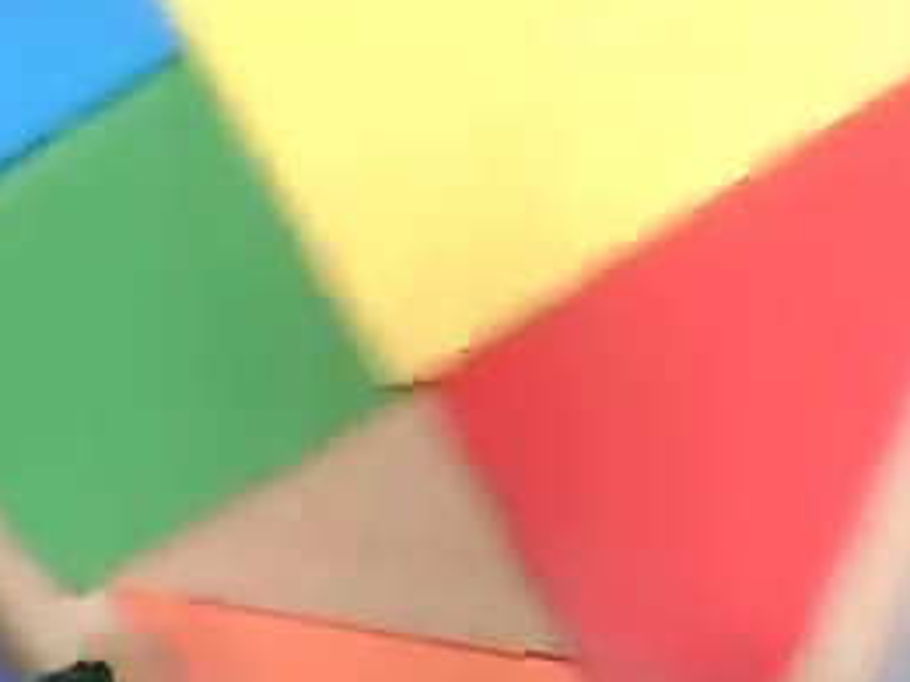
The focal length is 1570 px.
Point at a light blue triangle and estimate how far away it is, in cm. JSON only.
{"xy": [5, 12], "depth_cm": 12.2}
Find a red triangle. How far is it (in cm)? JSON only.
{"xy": [673, 431], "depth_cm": 15.0}
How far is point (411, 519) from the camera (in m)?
0.148
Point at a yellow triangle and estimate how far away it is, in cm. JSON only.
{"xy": [505, 26], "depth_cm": 13.1}
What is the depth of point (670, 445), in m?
0.150
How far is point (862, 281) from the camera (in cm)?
14.8
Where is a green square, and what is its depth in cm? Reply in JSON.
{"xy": [113, 341], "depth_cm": 13.3}
